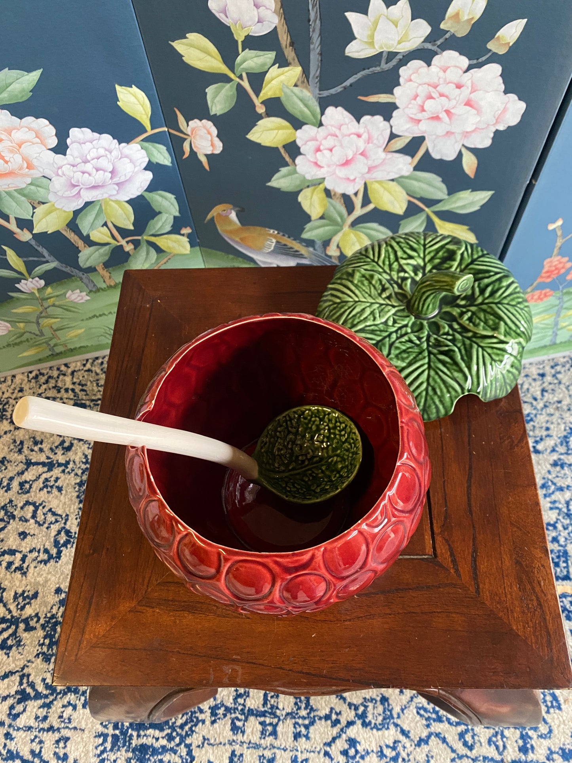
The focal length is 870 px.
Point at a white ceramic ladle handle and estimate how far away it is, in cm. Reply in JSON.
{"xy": [126, 432], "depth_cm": 65.1}
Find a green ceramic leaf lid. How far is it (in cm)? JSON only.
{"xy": [436, 315], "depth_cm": 83.6}
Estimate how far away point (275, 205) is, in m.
1.251
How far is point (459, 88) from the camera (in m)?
1.050
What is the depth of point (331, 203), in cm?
125.1
